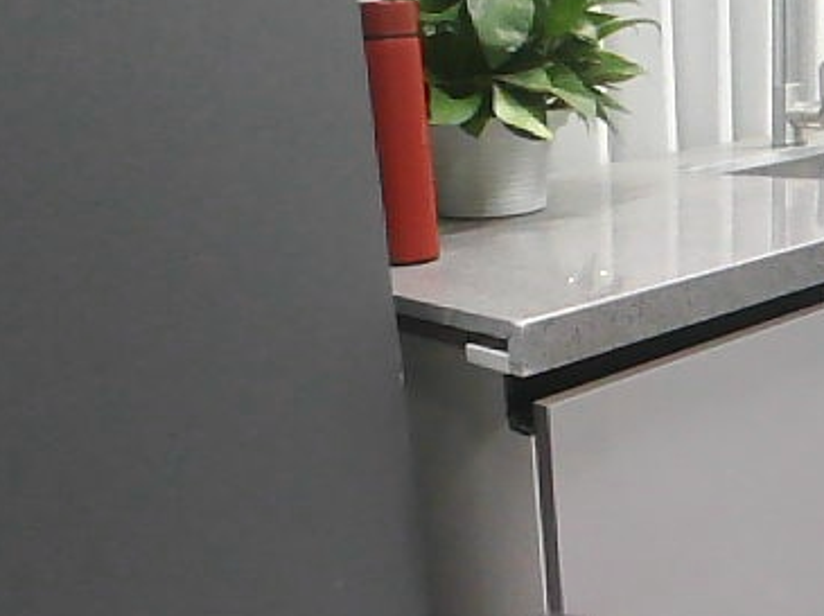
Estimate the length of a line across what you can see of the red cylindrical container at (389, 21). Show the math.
True span ≈ 21.7 cm
Edge pixels: (388, 0), (419, 262)
Apparent span = sqrt((419 - 388)^2 + (262 - 0)^2) = 264 px
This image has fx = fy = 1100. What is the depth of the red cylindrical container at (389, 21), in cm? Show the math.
Distance = focal length * true span / apparent span = 1100 * 21.7 / 264 = 90.4 cm
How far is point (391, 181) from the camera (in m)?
0.94
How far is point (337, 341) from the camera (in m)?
0.73
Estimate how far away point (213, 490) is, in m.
0.68
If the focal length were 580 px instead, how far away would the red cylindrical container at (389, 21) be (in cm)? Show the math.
Distance = focal length * true span / apparent span = 580 * 21.7 / 264 = 47.7 cm
